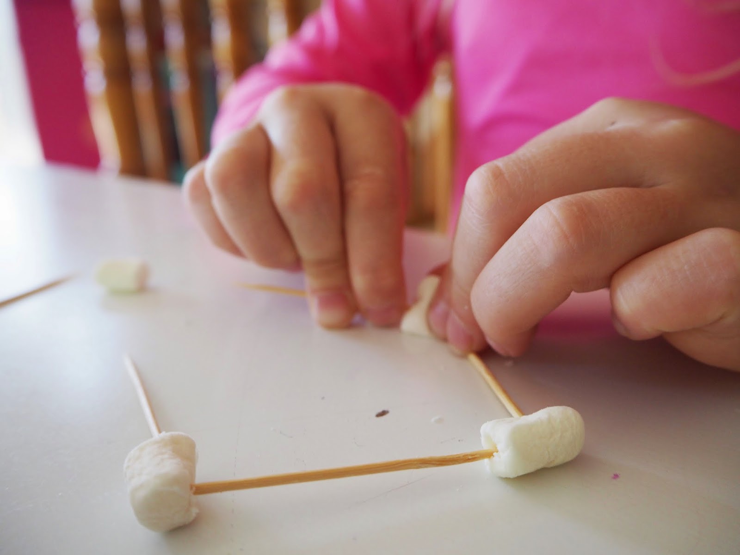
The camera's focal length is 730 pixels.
**Question:** So how much further back is pixel (397, 404) than the wooden toothpick at (340, 471), then (millimetres)?
**Answer:** By about 21 mm.

**Question:** Find the depth of pixel (373, 268). Answer in millimetres.
**Answer:** Maybe 166 mm.

**Question:** How far is the wooden toothpick at (340, 471) from pixel (373, 268) (millimetres)?
**Answer:** approx 60 mm

**Question:** Which is farther out, pixel (285, 177) or pixel (63, 430)?
**Answer:** Pixel (285, 177) is further.

**Question:** Straight-line distance, pixel (397, 404) to pixel (63, 430) (millimetres)?
**Answer:** approx 61 mm

